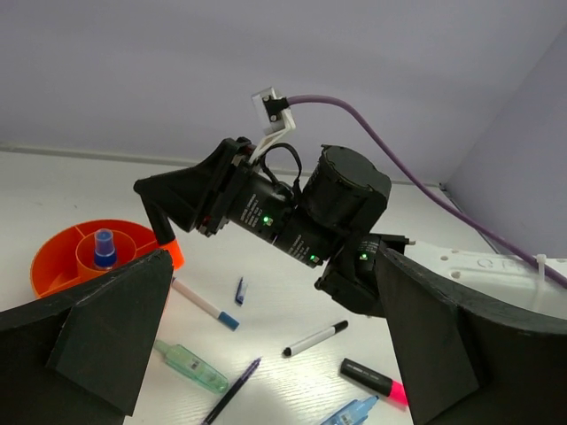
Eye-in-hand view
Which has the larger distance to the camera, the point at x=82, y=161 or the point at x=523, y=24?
The point at x=523, y=24.
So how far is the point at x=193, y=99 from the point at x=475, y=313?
696 millimetres.
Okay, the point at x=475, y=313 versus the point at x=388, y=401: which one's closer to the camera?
The point at x=475, y=313.
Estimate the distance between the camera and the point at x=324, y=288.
331 millimetres.
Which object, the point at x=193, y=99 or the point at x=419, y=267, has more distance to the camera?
The point at x=193, y=99.
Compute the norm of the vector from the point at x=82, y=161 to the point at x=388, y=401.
659 millimetres.
